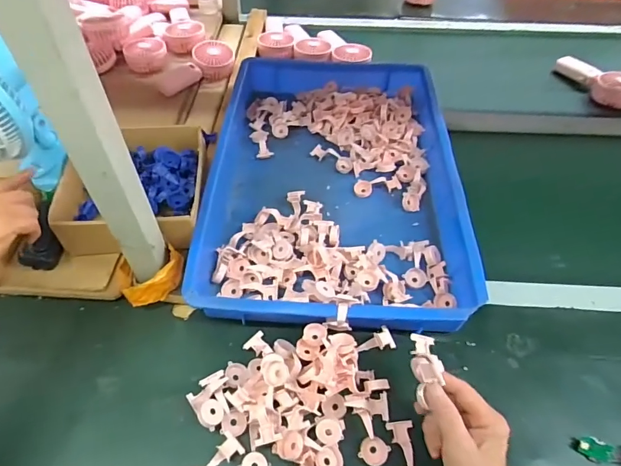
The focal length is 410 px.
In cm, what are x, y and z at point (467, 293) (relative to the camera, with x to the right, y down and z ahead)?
(19.7, 7.6, 53.4)

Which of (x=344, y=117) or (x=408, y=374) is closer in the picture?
(x=408, y=374)

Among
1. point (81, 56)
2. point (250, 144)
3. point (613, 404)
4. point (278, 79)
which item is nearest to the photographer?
point (81, 56)

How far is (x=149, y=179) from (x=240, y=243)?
18.4 centimetres

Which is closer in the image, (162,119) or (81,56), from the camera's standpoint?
(81,56)

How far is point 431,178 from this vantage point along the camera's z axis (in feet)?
2.219

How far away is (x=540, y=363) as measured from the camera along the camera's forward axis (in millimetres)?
530

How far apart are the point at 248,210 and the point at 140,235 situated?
0.724ft

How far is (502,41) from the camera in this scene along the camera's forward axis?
1.219 m

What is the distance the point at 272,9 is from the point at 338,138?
30.38 inches

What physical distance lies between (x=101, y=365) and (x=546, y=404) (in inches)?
21.78

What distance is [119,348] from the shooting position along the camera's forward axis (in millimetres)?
530

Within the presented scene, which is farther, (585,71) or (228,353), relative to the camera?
(585,71)

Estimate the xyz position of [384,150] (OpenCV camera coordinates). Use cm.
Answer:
(12.7, -14.2, 72.2)

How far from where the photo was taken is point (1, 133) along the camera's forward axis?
47.5 cm

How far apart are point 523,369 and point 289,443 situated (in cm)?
30.4

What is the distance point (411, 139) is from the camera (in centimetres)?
74.3

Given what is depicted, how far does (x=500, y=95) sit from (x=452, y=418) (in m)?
1.234

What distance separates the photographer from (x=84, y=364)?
514mm

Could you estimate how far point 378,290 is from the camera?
0.564 meters

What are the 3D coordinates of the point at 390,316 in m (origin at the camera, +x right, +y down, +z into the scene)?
(0.098, 0.103, 0.518)

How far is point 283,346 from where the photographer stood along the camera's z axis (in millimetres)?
512

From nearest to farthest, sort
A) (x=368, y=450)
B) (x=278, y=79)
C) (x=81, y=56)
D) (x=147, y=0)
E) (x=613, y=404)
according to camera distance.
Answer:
(x=81, y=56) < (x=368, y=450) < (x=613, y=404) < (x=278, y=79) < (x=147, y=0)
